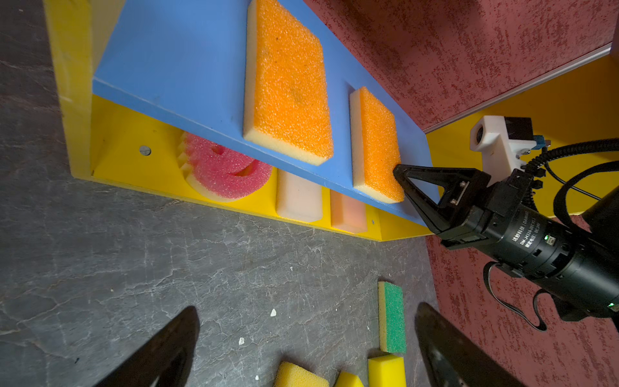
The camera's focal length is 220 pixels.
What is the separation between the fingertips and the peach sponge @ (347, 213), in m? 0.295 metres
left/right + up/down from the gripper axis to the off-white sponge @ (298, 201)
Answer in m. 0.009 metres to the left, 0.062 metres down
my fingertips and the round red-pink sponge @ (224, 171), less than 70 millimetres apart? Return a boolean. False
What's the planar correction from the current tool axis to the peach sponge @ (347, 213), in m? 0.074 metres to the right, 0.114 metres down
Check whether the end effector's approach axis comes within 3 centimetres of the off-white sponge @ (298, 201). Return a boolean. False
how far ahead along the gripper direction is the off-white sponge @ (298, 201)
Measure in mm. 211 millimetres
